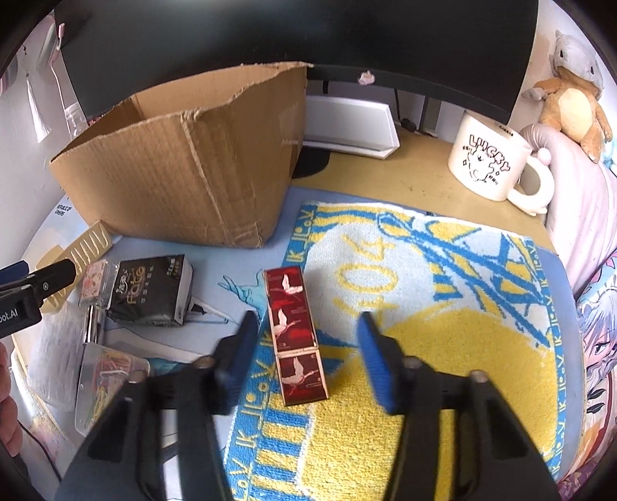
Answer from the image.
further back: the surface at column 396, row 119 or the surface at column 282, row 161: the surface at column 396, row 119
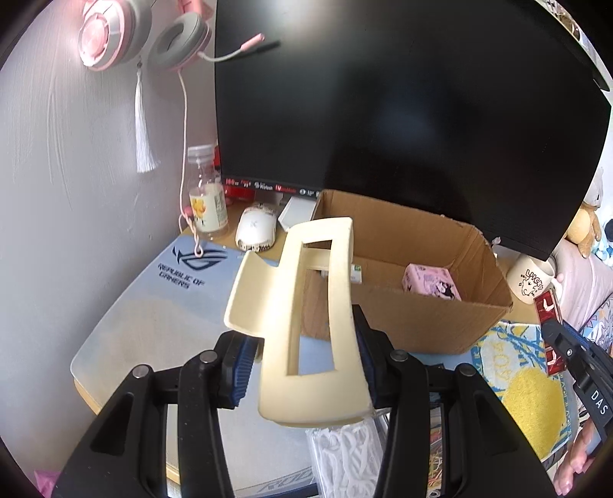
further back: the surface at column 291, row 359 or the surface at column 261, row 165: the surface at column 261, row 165
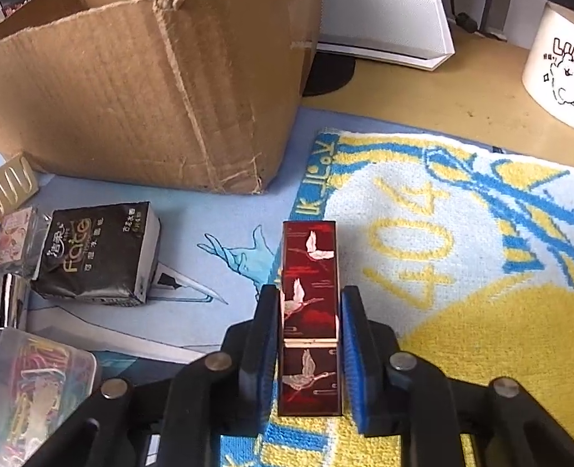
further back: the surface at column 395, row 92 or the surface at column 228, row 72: the surface at column 395, row 92
